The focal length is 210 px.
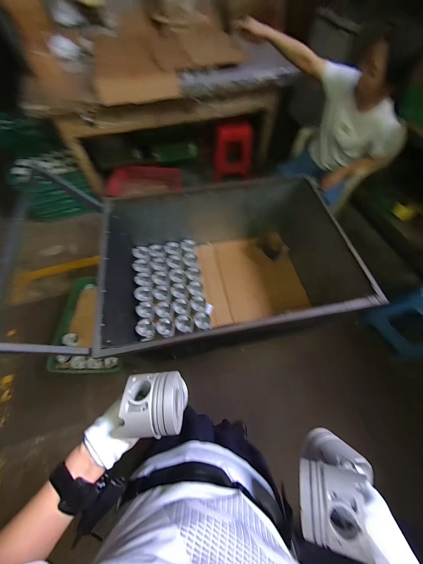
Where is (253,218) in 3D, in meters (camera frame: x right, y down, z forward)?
(0.263, -0.395, 1.311)

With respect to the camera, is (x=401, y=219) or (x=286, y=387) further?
(x=401, y=219)

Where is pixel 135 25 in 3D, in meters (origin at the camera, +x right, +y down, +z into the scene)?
(-0.519, -1.742, 1.427)

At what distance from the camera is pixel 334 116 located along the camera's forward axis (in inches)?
44.21

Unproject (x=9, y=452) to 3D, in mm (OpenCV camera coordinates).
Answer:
(-992, 836, 1030)

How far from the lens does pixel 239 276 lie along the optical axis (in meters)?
1.293

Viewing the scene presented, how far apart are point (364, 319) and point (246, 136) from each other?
5.381 feet

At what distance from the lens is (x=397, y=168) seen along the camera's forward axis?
155.7 cm

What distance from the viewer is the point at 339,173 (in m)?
1.308

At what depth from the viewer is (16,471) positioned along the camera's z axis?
993 mm

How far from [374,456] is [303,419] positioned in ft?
0.720

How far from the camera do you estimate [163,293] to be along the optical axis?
121.2cm

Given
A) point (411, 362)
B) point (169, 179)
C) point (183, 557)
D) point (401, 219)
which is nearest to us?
point (183, 557)

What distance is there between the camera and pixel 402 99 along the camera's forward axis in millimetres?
1417

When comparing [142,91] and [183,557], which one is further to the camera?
[142,91]

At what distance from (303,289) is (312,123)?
1725 mm

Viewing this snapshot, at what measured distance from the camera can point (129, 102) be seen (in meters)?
1.314

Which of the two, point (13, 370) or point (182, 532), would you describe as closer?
point (182, 532)

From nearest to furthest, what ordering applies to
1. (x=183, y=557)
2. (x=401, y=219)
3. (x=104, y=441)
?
(x=183, y=557) < (x=104, y=441) < (x=401, y=219)

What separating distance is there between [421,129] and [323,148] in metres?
0.767

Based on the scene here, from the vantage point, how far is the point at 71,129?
133.3cm

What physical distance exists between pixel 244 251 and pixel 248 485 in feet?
3.978

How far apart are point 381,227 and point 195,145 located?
65.43 inches
